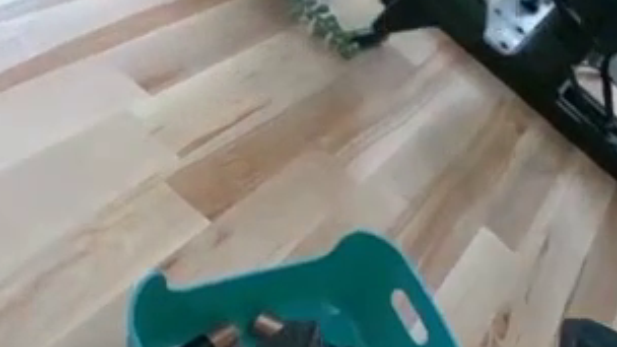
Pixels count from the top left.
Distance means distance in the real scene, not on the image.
The Euclidean distance from point 477,246 to point 370,9 measures 26.5 cm.
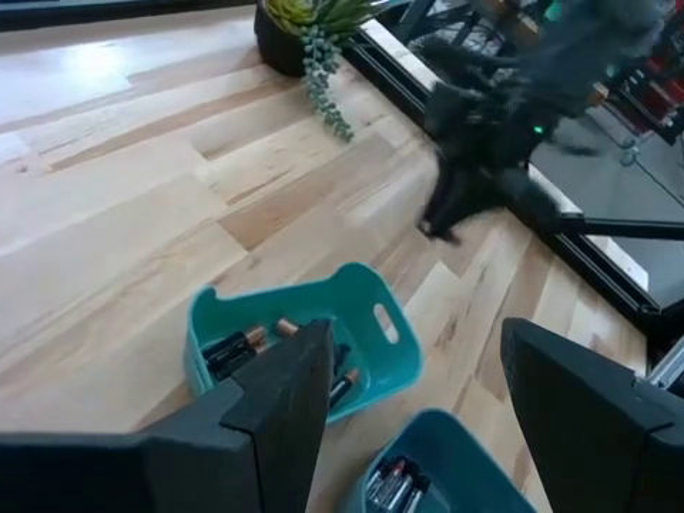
The Euclidean distance from point 287,354 to point 131,240 measures 30.7 cm.
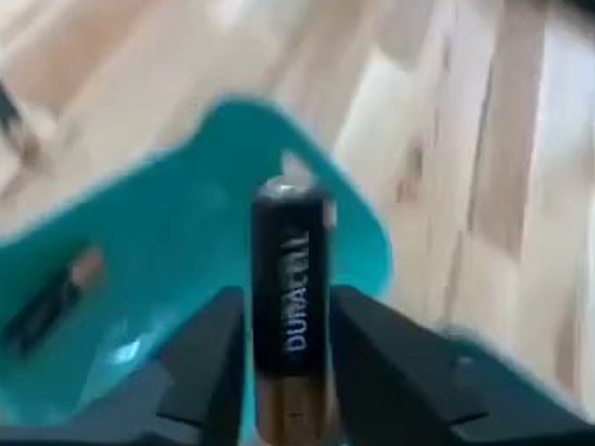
The Euclidean distance from point 228,349 to point 366,47 measures 34.0 cm.
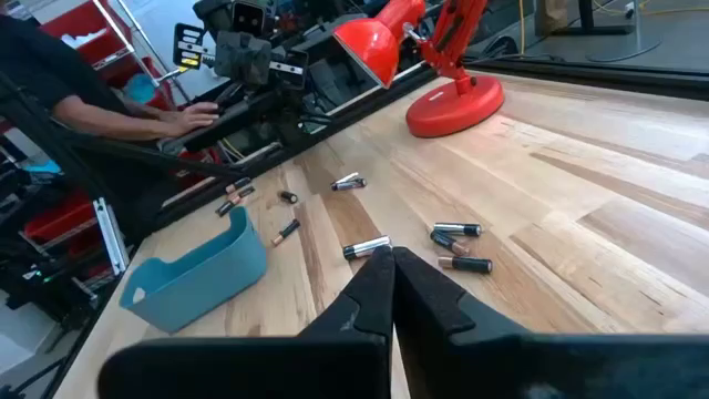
The Euclidean distance from point 512,102 to point 376,208 measures 25.4 cm.
